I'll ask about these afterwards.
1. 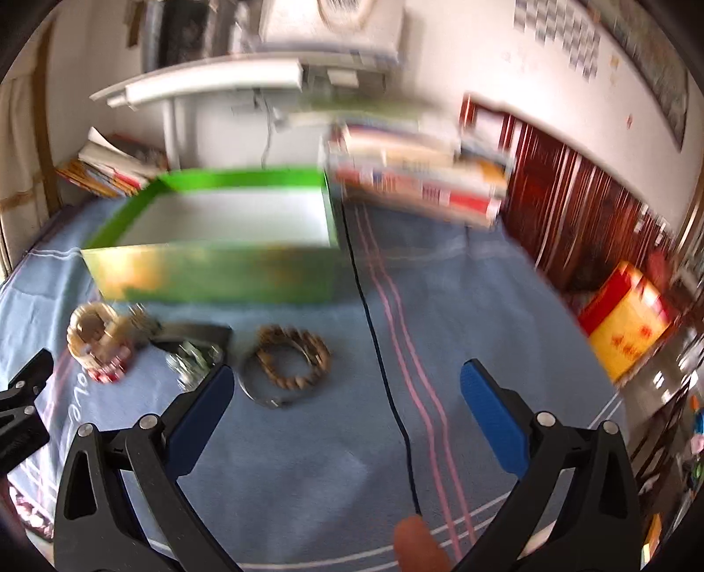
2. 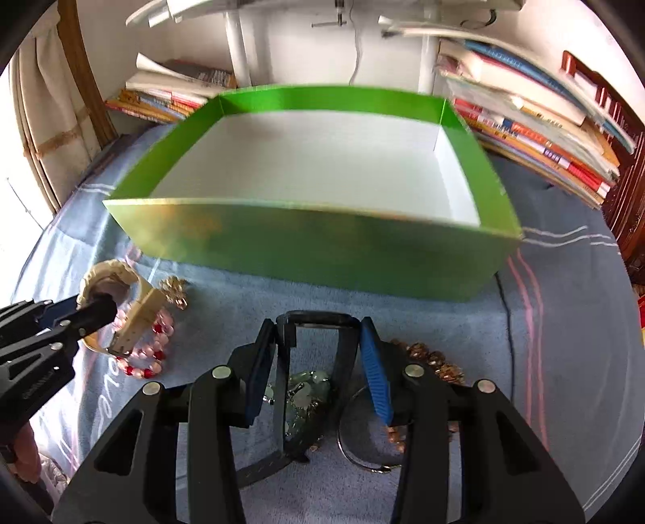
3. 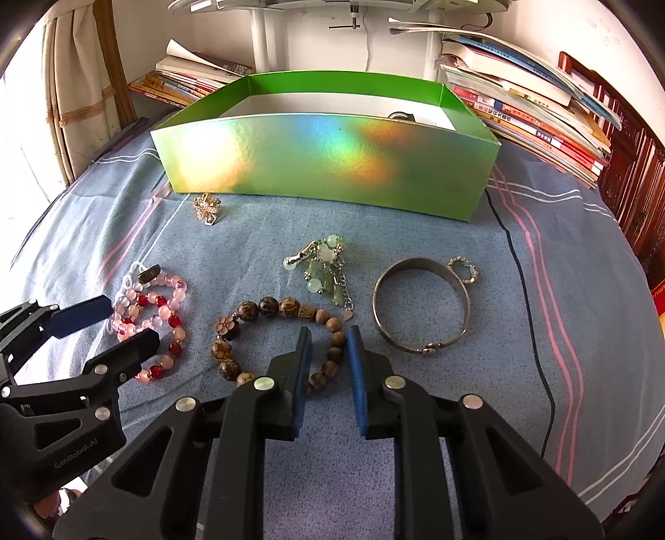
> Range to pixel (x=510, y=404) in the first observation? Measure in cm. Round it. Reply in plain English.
7 cm or so.
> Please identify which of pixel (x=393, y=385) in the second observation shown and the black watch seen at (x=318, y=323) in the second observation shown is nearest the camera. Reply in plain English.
Pixel (x=393, y=385) in the second observation shown, I think.
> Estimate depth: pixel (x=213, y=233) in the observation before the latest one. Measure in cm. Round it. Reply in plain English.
Pixel (x=213, y=233) in the observation before the latest one sits about 14 cm away.
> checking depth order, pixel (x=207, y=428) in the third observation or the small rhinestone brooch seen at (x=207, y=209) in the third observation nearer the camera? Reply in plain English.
I'd say pixel (x=207, y=428) in the third observation.
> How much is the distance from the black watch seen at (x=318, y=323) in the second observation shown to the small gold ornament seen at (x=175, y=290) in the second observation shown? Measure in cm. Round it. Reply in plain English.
That's roughly 12 cm.
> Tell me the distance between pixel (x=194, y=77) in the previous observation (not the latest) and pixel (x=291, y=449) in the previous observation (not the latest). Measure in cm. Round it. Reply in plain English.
They're about 55 cm apart.
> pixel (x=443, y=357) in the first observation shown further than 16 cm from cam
Yes
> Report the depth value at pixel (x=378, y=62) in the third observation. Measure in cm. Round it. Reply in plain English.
The depth is 41 cm.
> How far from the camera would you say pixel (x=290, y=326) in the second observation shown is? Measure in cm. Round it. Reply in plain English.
Its depth is about 10 cm.
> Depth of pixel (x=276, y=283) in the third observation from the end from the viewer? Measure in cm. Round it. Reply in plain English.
Approximately 24 cm.
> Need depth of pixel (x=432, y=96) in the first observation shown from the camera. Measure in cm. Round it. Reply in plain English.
51 cm or so.
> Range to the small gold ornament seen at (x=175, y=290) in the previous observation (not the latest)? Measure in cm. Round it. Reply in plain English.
It's 16 cm away.
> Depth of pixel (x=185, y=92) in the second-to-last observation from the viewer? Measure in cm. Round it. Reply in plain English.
Depth: 32 cm.
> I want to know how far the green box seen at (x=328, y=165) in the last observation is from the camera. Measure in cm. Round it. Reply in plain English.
The depth is 17 cm.
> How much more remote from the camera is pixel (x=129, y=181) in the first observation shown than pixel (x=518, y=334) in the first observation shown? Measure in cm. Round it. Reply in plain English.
Pixel (x=129, y=181) in the first observation shown is 12 cm farther back.
